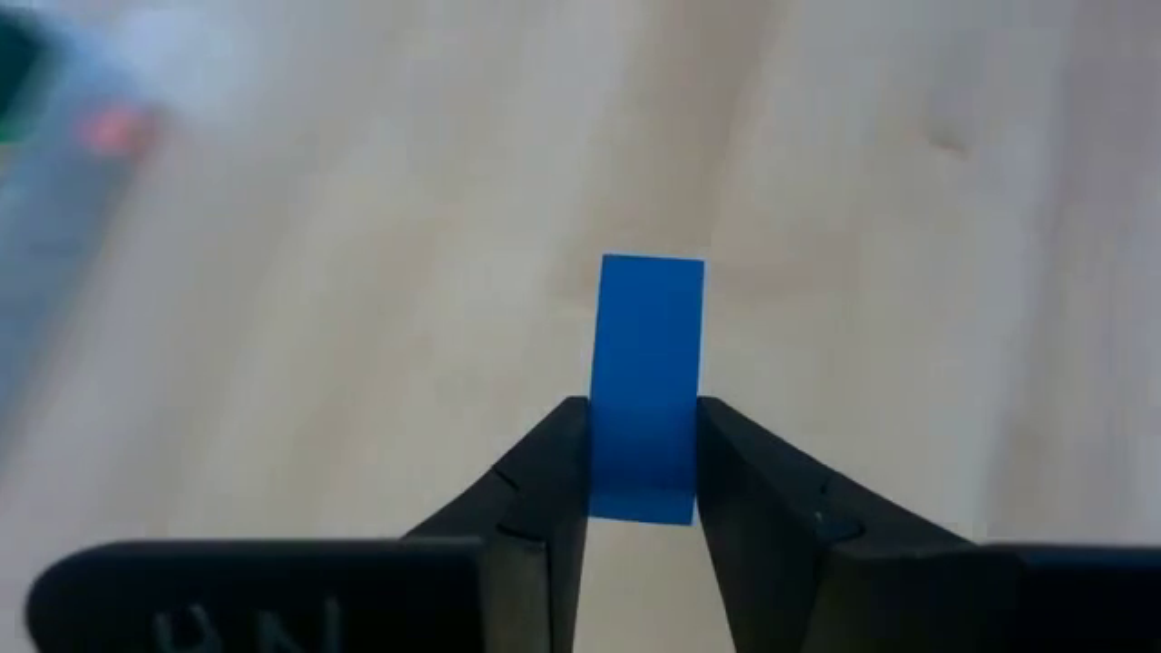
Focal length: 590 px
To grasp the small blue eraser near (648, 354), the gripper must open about 0.019 m.
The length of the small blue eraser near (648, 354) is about 0.049 m.
